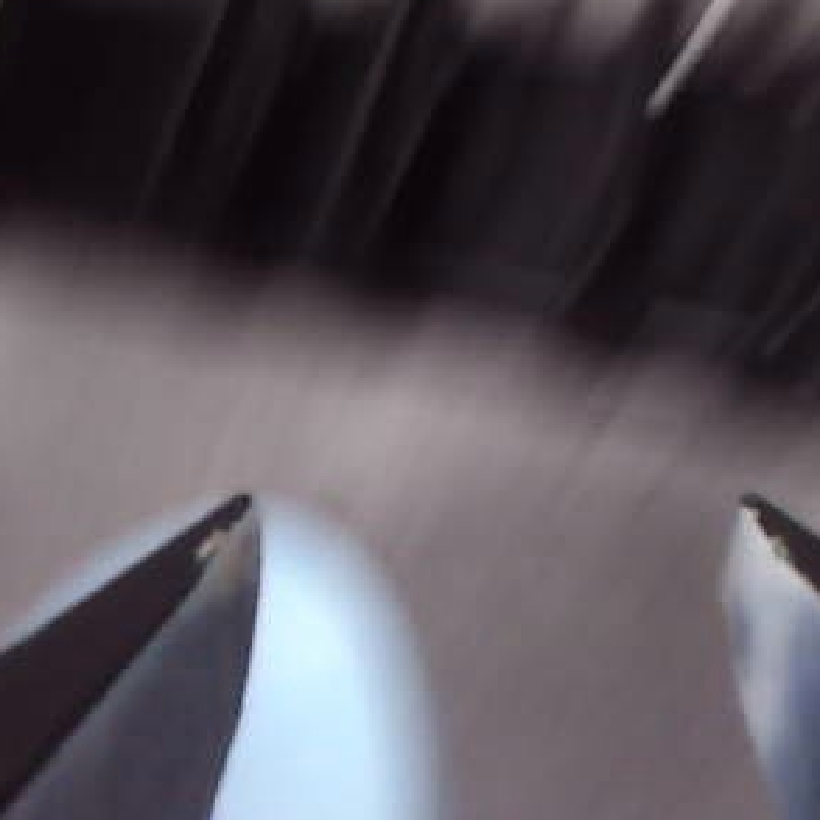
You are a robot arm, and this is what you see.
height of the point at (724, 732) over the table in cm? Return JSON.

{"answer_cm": 0.0}

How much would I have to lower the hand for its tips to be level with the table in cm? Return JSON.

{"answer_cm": 22.8}

